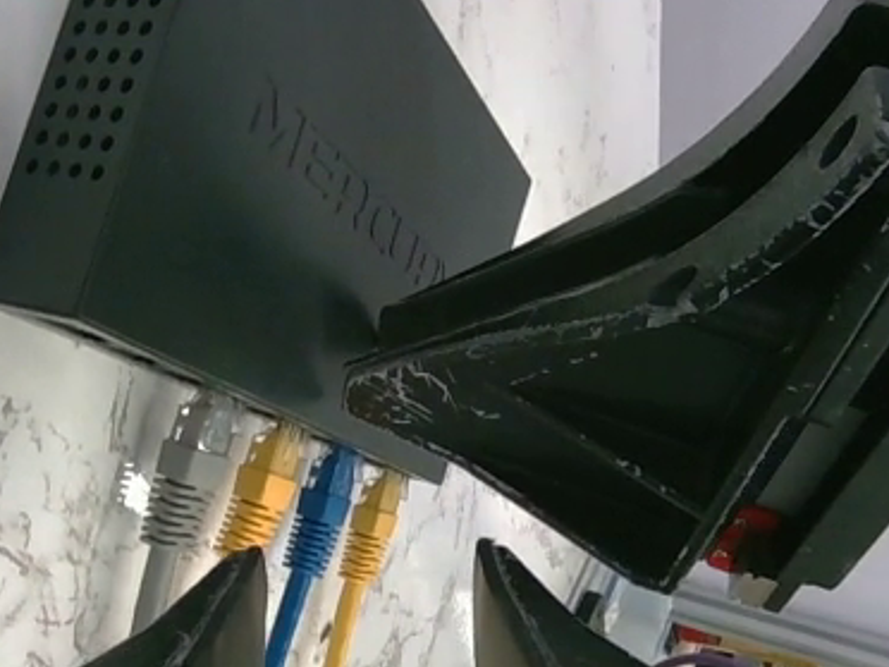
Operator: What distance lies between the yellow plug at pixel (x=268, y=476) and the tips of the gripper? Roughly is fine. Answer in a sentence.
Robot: The yellow plug at pixel (x=268, y=476) is 7 centimetres away.
